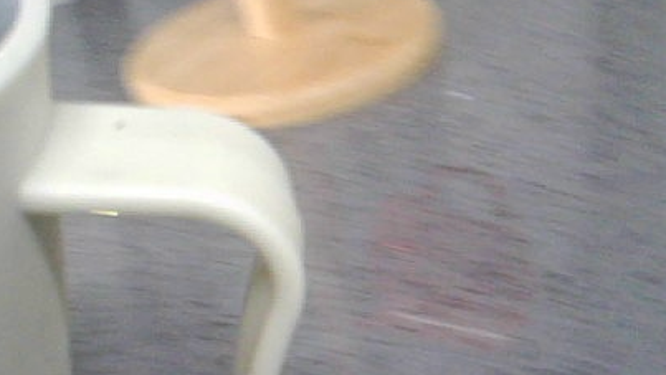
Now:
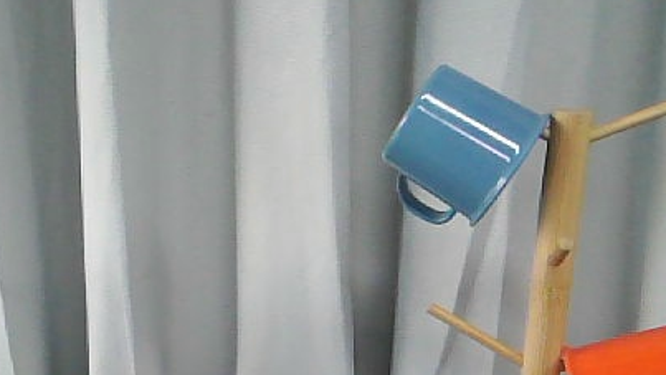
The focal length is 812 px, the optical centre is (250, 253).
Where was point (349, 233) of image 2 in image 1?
out of view
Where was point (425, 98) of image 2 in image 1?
out of view
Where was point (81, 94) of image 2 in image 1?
out of view
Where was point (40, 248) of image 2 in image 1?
out of view
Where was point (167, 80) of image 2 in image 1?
out of view
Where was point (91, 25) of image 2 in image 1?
out of view
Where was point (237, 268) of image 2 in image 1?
out of view
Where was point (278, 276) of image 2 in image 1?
out of view
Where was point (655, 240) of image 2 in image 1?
out of view
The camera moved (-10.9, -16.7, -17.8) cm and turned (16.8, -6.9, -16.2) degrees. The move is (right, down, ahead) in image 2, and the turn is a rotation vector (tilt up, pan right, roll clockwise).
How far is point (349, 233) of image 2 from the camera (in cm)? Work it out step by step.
In image 1: out of view, so can't triangulate
Depth ≈ 65.7 cm
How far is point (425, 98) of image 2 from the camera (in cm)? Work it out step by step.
In image 1: out of view, so can't triangulate
Depth ≈ 45.2 cm
